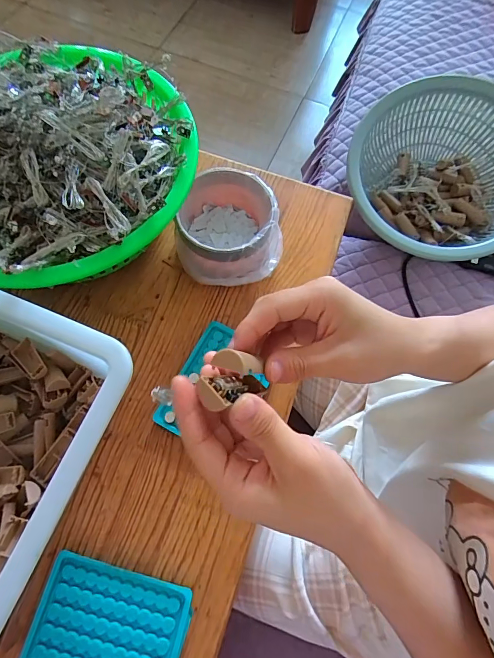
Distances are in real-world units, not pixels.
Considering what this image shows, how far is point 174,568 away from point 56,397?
0.204 metres

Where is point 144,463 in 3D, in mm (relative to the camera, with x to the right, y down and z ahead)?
(-112, 142, 422)

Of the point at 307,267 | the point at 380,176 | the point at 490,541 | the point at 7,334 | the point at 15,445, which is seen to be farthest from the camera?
the point at 380,176

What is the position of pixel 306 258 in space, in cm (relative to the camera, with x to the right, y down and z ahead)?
(7.9, -9.9, 50.2)

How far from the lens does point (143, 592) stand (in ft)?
1.225

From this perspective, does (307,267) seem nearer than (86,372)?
No

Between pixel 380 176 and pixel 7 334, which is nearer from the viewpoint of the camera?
pixel 7 334

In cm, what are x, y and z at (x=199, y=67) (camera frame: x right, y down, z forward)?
(-17.5, -96.7, 130.6)

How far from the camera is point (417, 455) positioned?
334mm

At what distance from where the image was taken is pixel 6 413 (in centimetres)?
35.5

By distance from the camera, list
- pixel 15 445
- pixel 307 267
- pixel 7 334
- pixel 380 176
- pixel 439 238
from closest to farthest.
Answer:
pixel 15 445 → pixel 7 334 → pixel 307 267 → pixel 439 238 → pixel 380 176

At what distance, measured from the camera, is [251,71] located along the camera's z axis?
132.7 cm

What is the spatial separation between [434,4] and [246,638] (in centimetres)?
120.7

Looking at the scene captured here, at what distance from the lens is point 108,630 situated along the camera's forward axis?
363 millimetres

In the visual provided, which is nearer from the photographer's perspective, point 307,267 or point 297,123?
point 307,267

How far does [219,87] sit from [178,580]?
57.37 inches

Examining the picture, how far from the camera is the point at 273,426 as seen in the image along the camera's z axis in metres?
0.202

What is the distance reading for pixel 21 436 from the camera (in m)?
0.365

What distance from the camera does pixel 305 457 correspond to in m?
0.200

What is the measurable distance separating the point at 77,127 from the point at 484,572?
0.466m

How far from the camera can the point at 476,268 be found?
2.048 ft

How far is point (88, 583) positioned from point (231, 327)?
0.289 meters

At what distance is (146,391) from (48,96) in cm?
33.6
